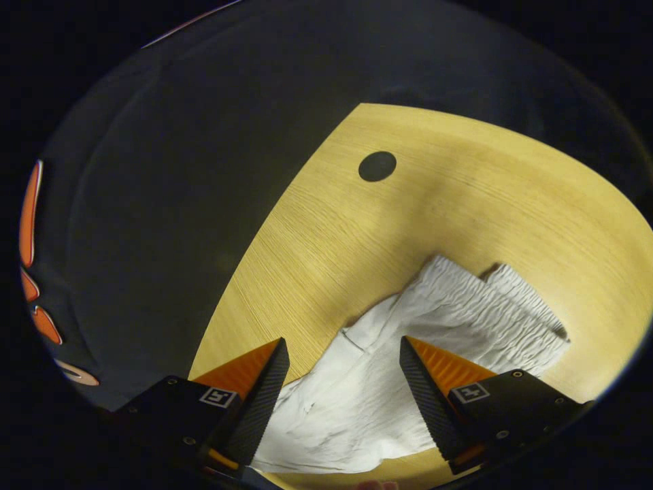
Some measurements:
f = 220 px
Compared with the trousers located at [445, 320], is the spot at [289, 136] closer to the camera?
No.
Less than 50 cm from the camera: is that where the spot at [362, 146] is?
Yes.
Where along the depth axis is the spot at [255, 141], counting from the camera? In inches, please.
Approx. 10.1 in.
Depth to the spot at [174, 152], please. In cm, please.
Approx. 17.9 cm.
